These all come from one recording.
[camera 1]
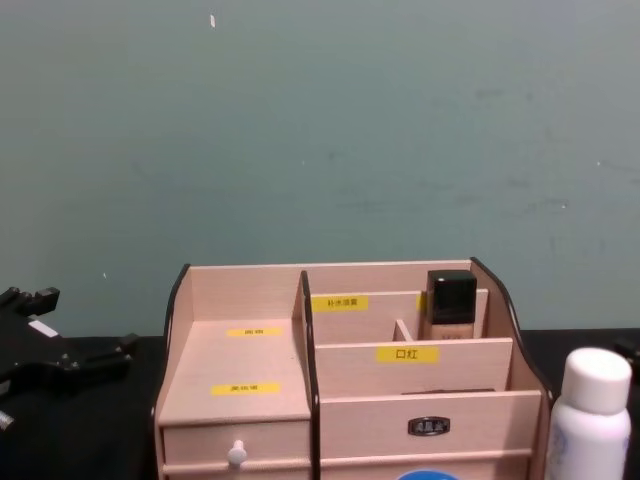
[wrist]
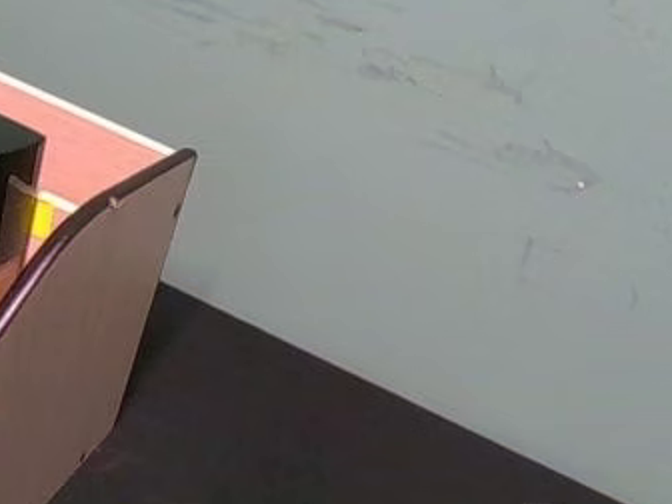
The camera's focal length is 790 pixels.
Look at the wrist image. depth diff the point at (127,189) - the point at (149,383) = -0.14 meters
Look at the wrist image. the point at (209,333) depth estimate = 0.45 meters
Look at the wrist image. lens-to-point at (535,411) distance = 0.47 meters
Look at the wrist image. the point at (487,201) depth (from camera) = 0.43 meters
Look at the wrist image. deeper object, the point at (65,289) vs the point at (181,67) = The point at (181,67)
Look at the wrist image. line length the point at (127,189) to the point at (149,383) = 0.17 meters
